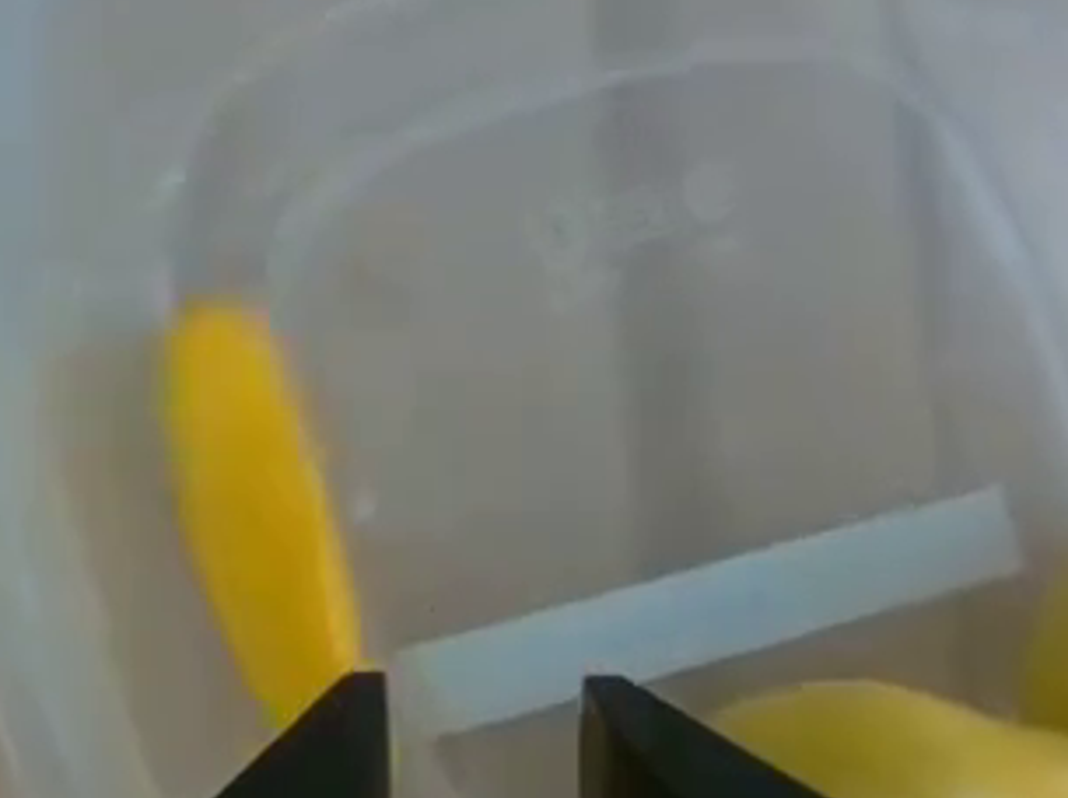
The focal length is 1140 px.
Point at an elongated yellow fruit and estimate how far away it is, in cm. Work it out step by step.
Pixel: (243, 456)
Edge pixels: (182, 529), (324, 490)
Span in the image = sqrt((324 - 182)^2 + (529 - 490)^2) = 147 px
True span ≈ 1.7 cm
Distance from the camera = focal length * true span / span in the image = 1140 * 1.7 / 147 = 13.2 cm
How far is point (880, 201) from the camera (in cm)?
15.8
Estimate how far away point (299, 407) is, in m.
0.150
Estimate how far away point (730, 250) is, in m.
0.156
